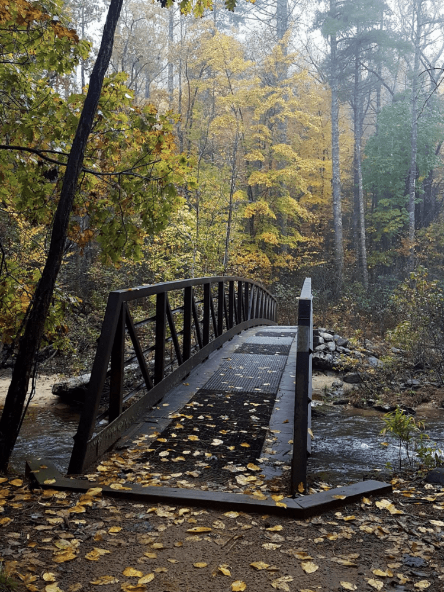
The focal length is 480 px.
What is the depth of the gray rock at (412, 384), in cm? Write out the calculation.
Opposite edges: (404, 382), (422, 385)
Real size ≈ 36.6 cm
Size in pixels = √((422 − 404)² + (385 − 382)²) = 18 px
Distance = focal length × real size ÷ size in pixels = 480 × 36.6 ÷ 18 = 976.0 cm
